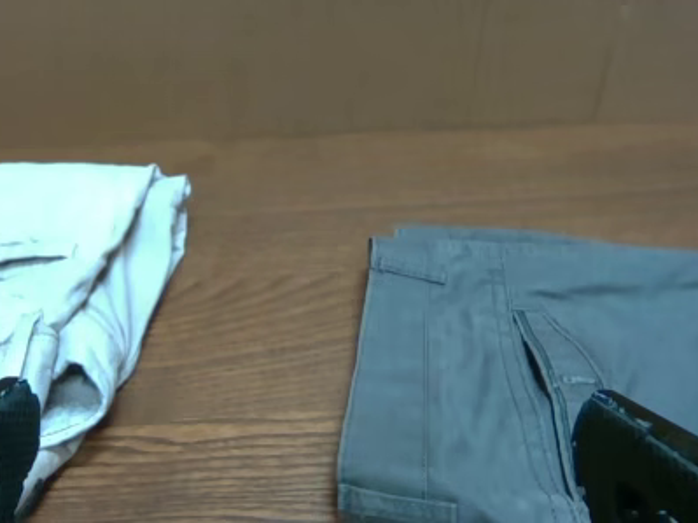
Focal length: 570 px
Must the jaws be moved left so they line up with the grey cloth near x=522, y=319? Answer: No.
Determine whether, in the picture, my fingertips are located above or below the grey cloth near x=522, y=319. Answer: Below.
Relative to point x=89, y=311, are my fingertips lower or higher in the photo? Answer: Lower.
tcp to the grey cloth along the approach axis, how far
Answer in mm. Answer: ~209 mm.
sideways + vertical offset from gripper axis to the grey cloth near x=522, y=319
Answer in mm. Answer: 127 mm to the right and 138 mm down.
